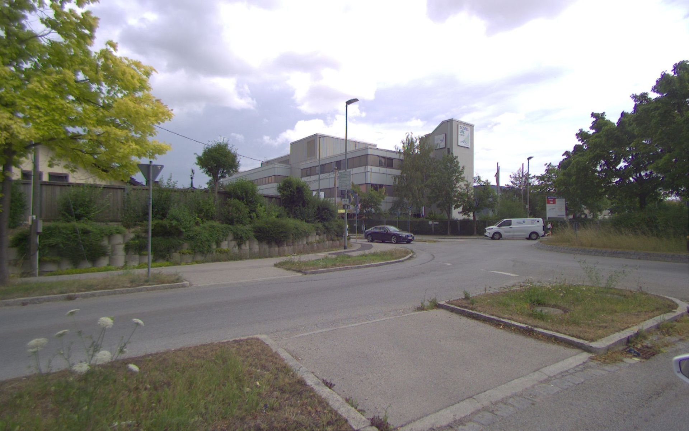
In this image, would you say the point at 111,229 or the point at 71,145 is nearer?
the point at 71,145

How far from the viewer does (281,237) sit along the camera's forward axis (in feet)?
56.1

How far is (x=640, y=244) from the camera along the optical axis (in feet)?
48.1

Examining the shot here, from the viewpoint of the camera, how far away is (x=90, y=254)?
12.6m

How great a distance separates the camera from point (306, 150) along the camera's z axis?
250ft

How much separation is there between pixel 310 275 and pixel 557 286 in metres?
5.92

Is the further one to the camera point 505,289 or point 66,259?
point 66,259

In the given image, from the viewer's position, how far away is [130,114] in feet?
26.0

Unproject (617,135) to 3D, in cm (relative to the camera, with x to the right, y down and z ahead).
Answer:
(1562, -455, 2042)

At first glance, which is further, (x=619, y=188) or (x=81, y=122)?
(x=619, y=188)

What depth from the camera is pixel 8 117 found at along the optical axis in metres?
6.88

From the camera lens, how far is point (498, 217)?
39851 millimetres

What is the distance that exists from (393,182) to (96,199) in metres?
41.7

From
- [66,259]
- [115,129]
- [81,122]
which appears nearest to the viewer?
[81,122]

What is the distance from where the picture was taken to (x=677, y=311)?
5.58 meters

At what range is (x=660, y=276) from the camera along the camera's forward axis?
9053 millimetres

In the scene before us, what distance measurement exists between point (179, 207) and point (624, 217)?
884 inches

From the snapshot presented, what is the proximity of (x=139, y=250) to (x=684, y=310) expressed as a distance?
15.7 meters

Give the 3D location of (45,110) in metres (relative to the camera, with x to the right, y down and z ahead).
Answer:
(-6.07, -2.07, 7.10)

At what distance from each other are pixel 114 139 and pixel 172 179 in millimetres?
8093

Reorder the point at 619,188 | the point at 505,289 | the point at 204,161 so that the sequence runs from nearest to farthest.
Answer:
1. the point at 505,289
2. the point at 204,161
3. the point at 619,188

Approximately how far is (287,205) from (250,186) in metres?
3.21

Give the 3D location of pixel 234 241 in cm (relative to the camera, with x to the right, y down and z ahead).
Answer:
(-509, 104, 1596)
